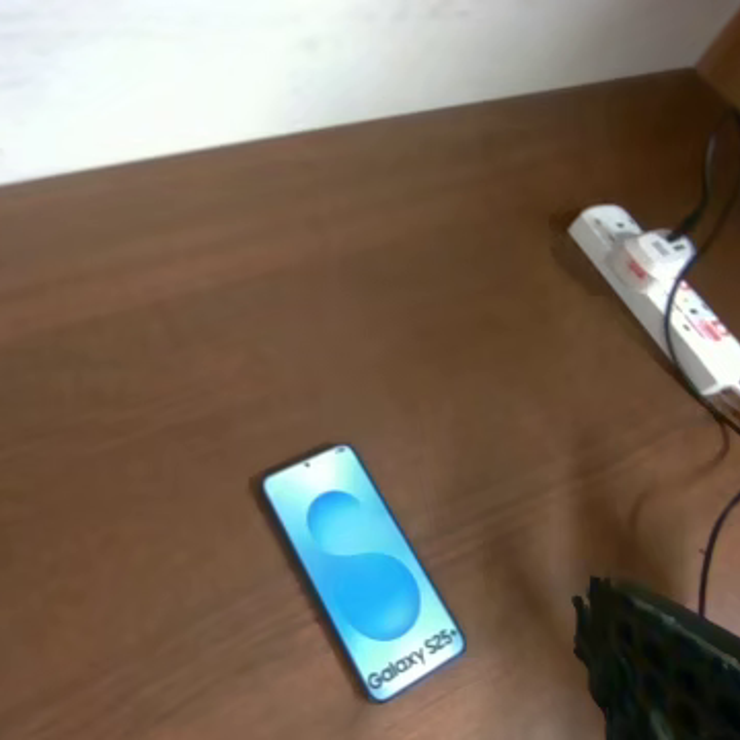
The longest measurement of the phone is around 15.7 centimeters.
